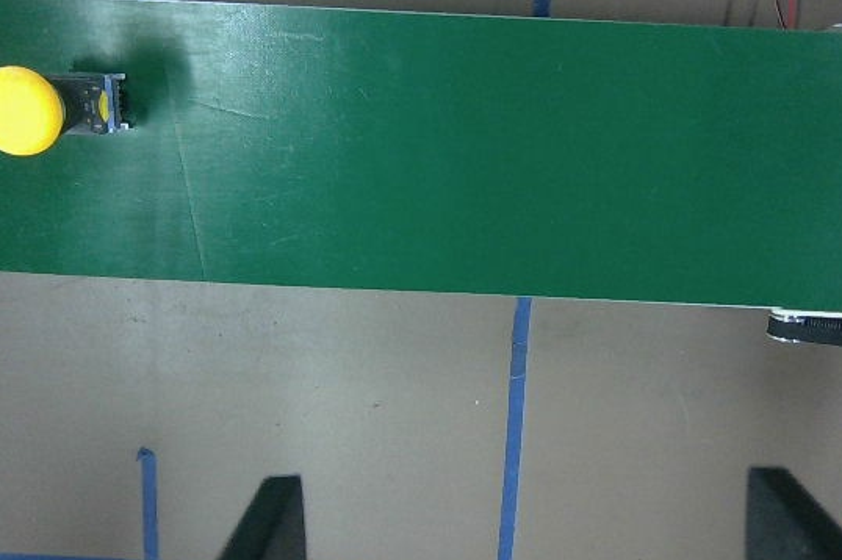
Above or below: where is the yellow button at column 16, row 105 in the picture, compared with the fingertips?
above
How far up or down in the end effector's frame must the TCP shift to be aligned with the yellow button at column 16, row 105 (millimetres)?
up: 92 millimeters
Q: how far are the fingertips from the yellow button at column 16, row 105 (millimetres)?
roughly 294 millimeters
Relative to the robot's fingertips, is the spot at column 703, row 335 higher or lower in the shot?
higher
